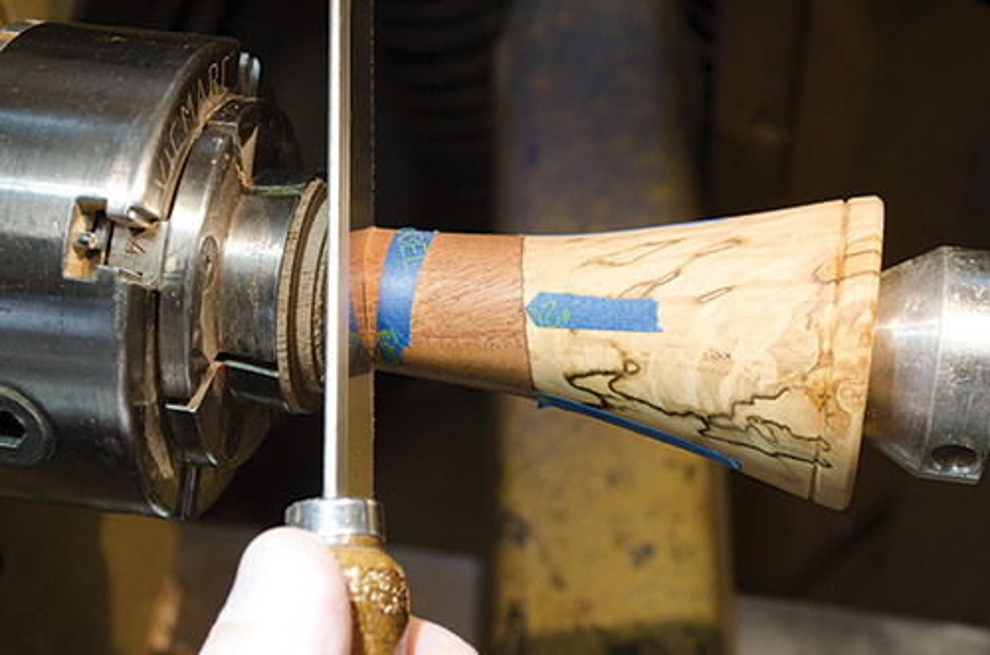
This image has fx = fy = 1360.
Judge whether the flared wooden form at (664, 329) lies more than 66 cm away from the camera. nope
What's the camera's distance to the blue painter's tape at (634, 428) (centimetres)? 30.3 cm
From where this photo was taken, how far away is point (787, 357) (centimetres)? 27.1 cm
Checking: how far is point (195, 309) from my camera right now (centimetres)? 28.3 cm
